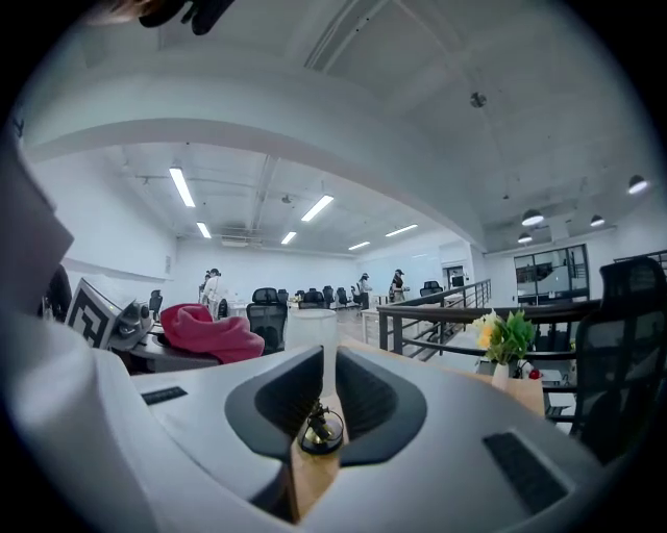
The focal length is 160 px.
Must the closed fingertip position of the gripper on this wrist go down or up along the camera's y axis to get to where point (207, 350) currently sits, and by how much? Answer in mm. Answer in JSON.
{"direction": "down", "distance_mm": 40}

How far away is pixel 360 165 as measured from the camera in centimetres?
114.9

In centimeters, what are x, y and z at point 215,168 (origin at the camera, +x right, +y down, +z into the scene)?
(-209.8, -175.4, 215.7)

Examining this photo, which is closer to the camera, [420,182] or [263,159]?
[420,182]

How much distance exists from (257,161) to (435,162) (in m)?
3.026

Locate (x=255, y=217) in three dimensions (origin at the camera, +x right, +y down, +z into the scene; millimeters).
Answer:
(-2183, -1396, 4114)

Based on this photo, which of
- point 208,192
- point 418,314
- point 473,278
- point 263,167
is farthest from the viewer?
point 473,278

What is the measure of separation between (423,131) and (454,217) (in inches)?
59.53

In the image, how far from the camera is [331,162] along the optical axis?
1115 mm

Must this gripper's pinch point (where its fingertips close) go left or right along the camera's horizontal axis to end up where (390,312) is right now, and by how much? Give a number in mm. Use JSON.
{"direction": "right", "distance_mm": 436}

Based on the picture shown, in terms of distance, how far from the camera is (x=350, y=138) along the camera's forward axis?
3.744 feet

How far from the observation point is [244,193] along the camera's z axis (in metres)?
3.114

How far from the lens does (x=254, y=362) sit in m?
0.074

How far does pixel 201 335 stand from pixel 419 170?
2.445 meters

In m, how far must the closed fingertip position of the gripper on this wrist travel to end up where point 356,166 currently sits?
1.381

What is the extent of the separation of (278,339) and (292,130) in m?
1.971

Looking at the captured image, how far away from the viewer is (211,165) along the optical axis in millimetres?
2065

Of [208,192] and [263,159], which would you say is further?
[208,192]

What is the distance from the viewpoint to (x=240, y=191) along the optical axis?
301.7 centimetres

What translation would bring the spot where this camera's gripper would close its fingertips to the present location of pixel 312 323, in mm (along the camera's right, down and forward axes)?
(-35, 64, 203)

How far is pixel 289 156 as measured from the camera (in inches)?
40.15

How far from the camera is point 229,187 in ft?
9.353

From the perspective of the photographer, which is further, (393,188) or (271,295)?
(271,295)

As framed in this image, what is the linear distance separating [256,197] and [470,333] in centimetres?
512.8

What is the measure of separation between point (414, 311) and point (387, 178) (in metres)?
1.177

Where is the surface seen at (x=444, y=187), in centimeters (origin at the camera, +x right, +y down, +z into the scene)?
(188.6, -132.4, 217.5)

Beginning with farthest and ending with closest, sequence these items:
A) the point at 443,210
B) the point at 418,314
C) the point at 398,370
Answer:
the point at 443,210 → the point at 418,314 → the point at 398,370
